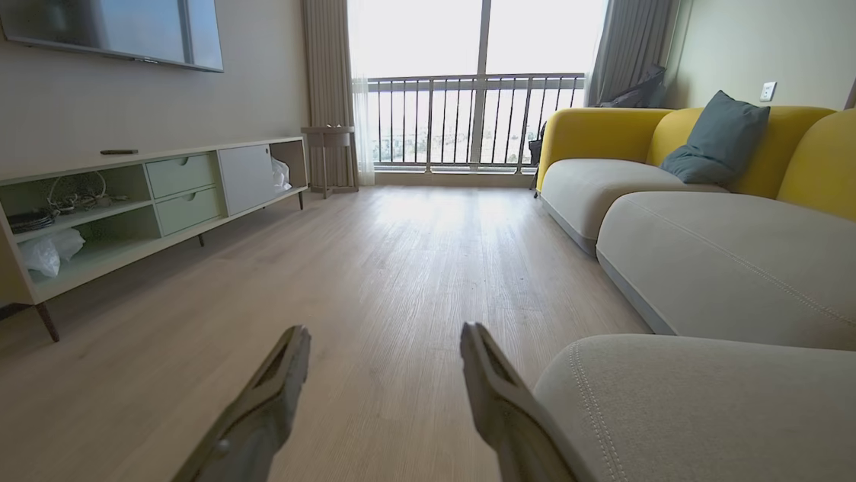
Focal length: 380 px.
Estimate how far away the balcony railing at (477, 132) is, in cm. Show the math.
Actual size ≈ 75.5 cm
Opposite edges: (476, 74), (478, 168)
Size in pixels = √((478 − 476)² + (168 − 74)²) = 94 px
Distance from the camera = focal length × actual size / size in pixels = 380 × 75.5 / 94 = 305.2 cm
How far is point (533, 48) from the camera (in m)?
2.935
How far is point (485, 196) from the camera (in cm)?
283.7
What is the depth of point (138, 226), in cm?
142.8
